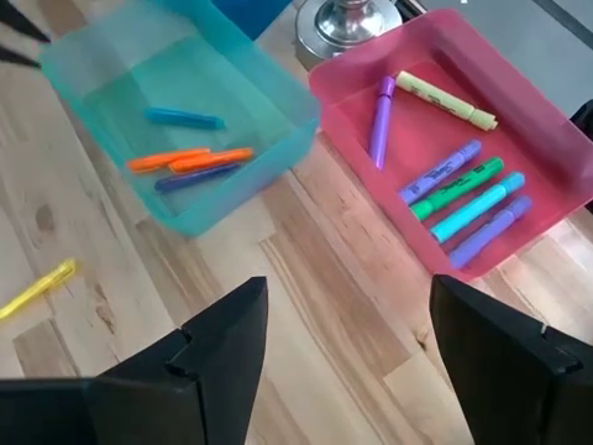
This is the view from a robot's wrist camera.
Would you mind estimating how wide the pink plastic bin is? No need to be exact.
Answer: Approx. 20 cm
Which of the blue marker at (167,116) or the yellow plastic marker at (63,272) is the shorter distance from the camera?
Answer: The yellow plastic marker
